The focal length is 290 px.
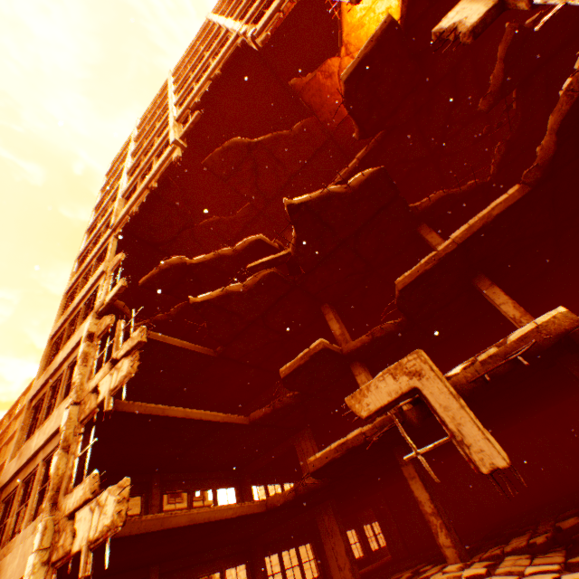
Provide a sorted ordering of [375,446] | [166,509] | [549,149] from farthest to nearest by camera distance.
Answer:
[166,509] → [375,446] → [549,149]

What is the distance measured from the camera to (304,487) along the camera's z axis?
9.68 meters

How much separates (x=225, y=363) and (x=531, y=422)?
13897mm

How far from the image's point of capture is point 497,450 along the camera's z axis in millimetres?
3748

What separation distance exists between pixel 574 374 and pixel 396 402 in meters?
5.56

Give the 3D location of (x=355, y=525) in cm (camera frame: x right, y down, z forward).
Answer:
(449, 1613, 1981)

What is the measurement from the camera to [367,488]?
44.1ft

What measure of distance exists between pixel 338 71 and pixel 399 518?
2100 cm

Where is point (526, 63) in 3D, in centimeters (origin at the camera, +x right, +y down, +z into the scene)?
(652, -622, 797)

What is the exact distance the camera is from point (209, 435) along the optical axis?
1160 centimetres

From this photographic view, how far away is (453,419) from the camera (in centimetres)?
407

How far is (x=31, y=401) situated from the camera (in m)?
11.1

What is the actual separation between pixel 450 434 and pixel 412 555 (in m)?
13.2

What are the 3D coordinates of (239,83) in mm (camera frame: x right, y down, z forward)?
(-2413, -9892, 13914)

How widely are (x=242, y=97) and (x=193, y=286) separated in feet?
31.7

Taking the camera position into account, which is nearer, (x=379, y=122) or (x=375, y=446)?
(x=375, y=446)

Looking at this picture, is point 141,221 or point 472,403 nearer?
point 472,403

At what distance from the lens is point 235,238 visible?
1625 cm

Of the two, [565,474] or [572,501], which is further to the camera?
[565,474]

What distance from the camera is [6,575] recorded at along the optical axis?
620 cm

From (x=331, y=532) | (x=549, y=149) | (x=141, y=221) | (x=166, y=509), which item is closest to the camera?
(x=549, y=149)

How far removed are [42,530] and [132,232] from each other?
38.9ft

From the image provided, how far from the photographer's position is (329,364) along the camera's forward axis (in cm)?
1059
